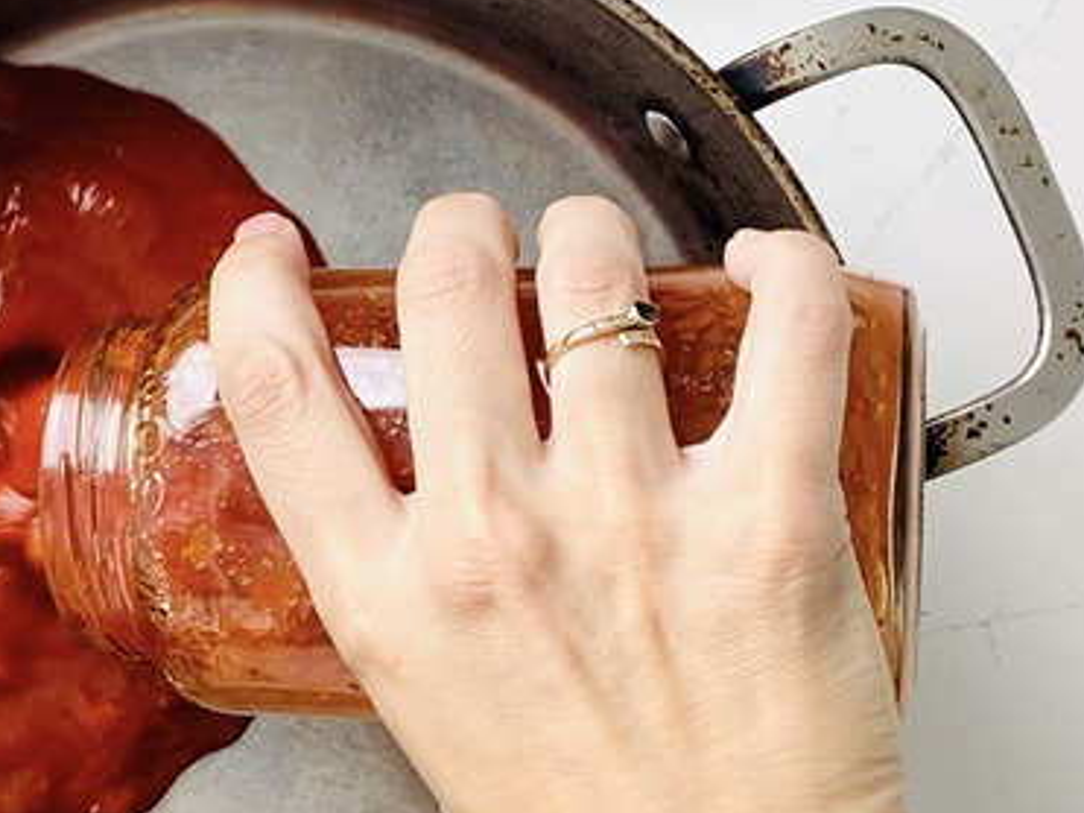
Range to the glass mason jar at [220, 548]? Roughly is fine.
Answer: 0.50 m
Range to the spot at pixel [223, 45]? Roughly is fine.
Answer: 0.60 m
Range to the spot at pixel [179, 68]? Roughly is fine.
Answer: 0.60 m
Range to the spot at pixel [965, 700]? Roughly is fine.
Answer: 0.63 m
Range to the spot at pixel [226, 89]? Roughly is fine.
Answer: 0.60 m
The spot at pixel [223, 45] to the glass mason jar at [220, 548], how far? Roughly is fine.
Answer: 0.15 m
Measure the straight-line distance from the spot at pixel [965, 700] to the spot at pixel [226, 89]. Roughly is fine.
Answer: 0.23 m
